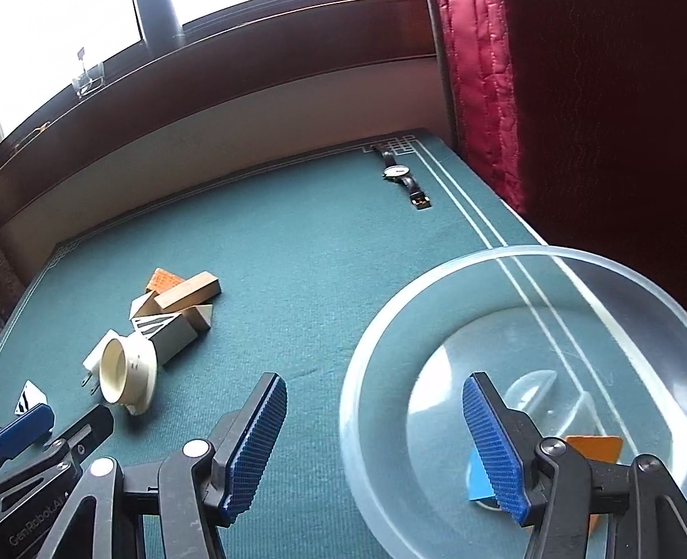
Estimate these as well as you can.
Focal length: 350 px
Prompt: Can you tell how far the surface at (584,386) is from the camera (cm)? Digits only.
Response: 16.3

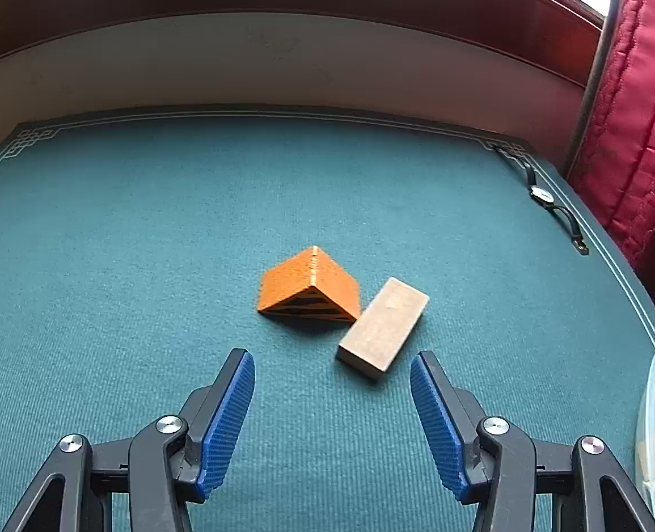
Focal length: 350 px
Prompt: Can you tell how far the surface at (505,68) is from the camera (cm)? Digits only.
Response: 37.6

